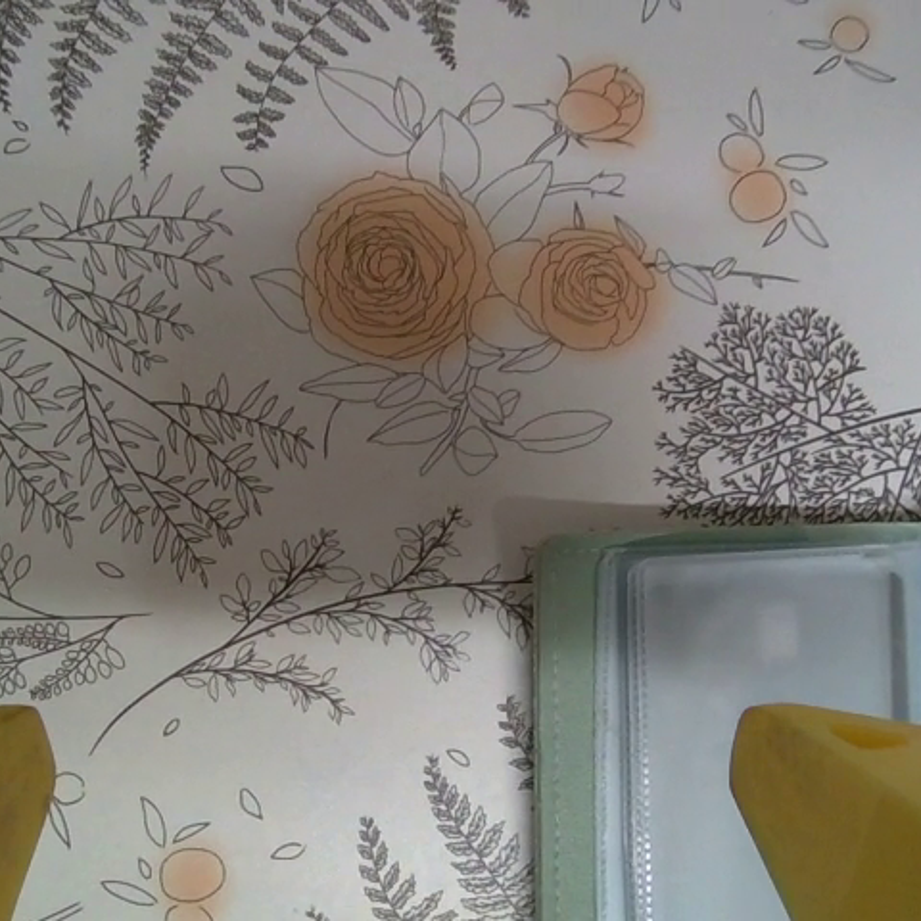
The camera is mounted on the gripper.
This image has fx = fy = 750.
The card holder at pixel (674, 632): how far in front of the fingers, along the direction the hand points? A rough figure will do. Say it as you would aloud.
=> fifty-five millimetres
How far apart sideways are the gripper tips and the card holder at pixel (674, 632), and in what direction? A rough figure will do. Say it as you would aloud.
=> fifty-four millimetres to the right
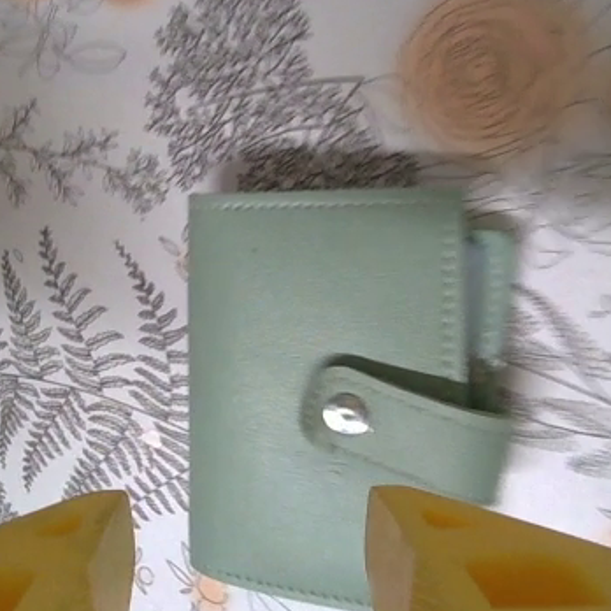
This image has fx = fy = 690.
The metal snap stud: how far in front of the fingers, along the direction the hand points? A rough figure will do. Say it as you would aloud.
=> sixty-one millimetres
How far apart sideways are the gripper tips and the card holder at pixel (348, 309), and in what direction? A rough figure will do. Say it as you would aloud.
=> twenty-four millimetres to the right
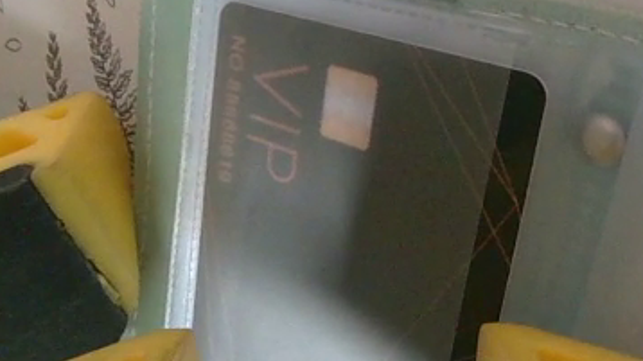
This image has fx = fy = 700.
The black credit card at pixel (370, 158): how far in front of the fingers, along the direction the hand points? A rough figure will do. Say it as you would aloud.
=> eighteen millimetres
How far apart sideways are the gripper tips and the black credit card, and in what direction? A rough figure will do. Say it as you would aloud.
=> five millimetres to the right
